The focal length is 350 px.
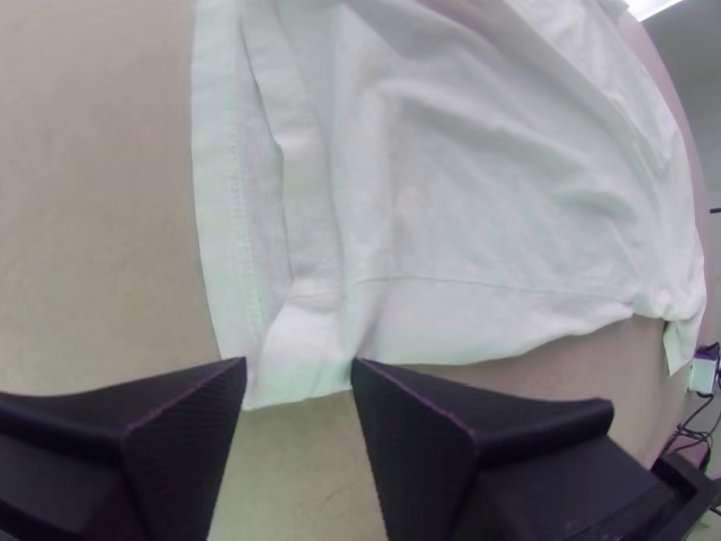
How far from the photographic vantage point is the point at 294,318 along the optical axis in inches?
5.19

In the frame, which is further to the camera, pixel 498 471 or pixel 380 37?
pixel 380 37

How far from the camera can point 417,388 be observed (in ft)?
0.237

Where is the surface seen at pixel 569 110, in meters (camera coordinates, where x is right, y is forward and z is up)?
(0.164, 0.206, 0.118)

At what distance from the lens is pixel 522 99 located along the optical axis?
188 millimetres

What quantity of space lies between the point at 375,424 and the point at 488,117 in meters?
0.164

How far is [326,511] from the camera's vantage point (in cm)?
14.0

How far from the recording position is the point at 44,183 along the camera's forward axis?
0.330 feet

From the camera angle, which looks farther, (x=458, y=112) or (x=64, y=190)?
(x=458, y=112)

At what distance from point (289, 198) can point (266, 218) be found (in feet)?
0.042

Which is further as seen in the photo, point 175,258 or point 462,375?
point 462,375

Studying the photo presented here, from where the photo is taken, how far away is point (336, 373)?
12.6 centimetres

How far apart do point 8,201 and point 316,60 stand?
0.164 m

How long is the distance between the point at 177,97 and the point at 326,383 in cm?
13.7

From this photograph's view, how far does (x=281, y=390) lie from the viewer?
125mm

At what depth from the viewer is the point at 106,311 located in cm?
11.2

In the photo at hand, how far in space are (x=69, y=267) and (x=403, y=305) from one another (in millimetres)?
145

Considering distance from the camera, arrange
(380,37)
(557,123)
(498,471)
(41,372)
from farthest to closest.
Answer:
(557,123), (380,37), (41,372), (498,471)

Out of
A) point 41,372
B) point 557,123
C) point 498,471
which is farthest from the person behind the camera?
point 557,123

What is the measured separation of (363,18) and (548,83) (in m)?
0.145

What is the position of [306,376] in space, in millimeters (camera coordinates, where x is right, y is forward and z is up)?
(-19, 125, -40)

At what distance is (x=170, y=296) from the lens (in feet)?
0.398

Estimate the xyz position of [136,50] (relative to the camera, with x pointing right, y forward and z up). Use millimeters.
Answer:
(-101, 115, 109)
